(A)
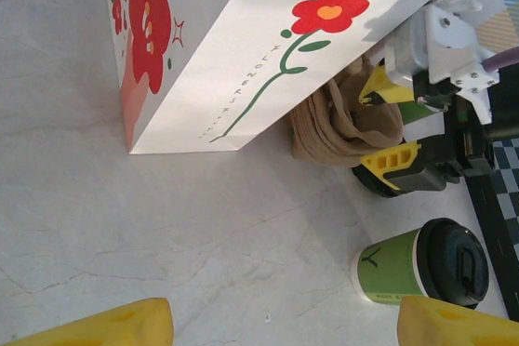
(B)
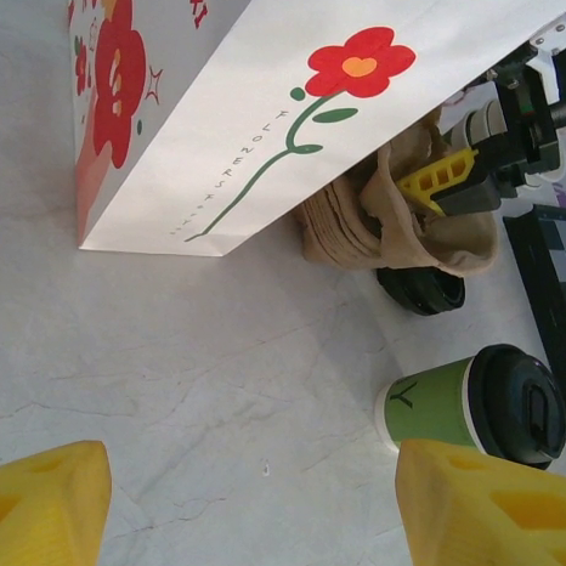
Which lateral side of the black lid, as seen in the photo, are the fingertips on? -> Left
